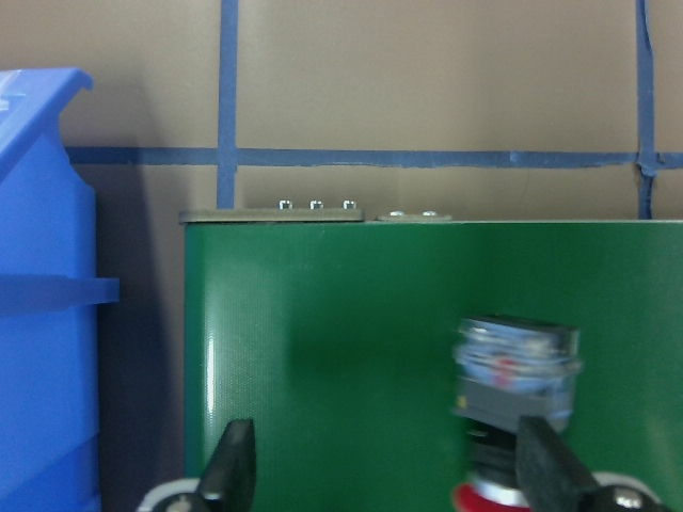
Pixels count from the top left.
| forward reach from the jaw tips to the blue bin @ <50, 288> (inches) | 2.0 |
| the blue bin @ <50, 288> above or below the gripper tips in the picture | above |
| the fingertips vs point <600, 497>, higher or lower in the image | higher |
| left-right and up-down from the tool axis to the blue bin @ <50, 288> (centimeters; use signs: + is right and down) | -13.7, -3.9 |
